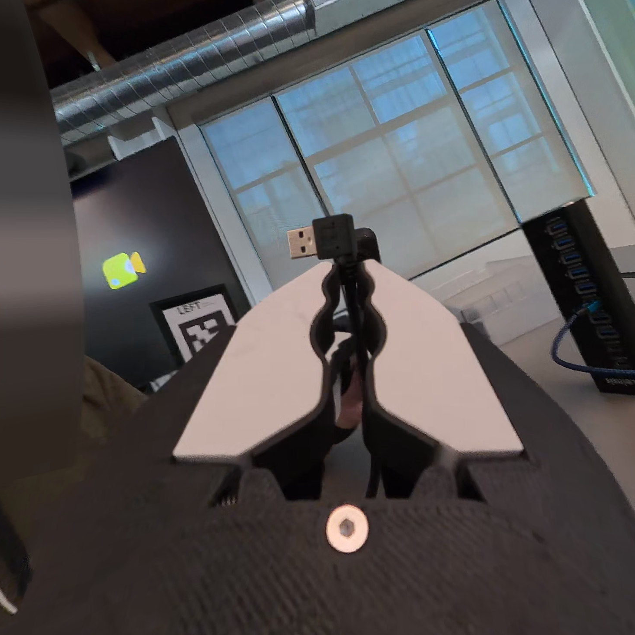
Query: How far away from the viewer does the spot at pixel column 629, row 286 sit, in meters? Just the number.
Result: 0.481
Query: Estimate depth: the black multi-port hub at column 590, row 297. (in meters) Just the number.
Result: 0.261
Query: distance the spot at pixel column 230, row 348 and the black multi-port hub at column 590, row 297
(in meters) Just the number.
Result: 0.297
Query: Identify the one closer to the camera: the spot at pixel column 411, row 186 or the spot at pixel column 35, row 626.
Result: spot at pixel column 35, row 626
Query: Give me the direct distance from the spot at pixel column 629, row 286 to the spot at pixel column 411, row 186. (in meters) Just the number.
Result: 2.810
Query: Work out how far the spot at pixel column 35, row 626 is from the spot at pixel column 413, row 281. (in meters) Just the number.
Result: 3.075
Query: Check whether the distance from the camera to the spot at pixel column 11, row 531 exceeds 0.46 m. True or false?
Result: False
